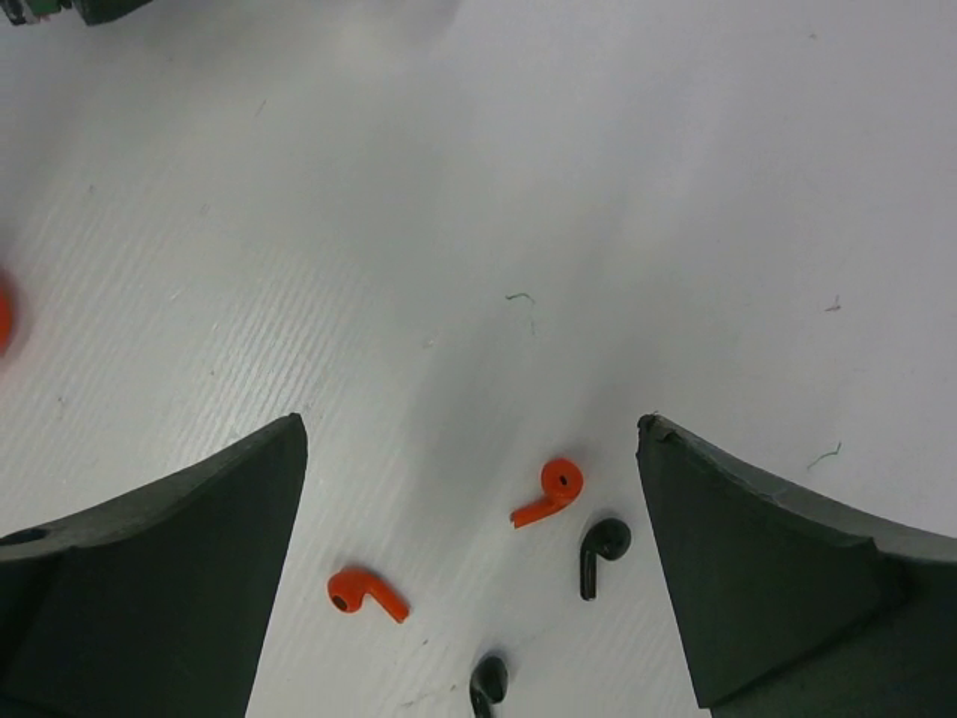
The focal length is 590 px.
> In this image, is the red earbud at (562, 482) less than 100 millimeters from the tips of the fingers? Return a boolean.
true
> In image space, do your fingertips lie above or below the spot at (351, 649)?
above
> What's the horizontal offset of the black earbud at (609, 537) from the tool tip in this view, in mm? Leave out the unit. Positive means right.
+50
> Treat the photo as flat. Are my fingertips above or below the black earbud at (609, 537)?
above
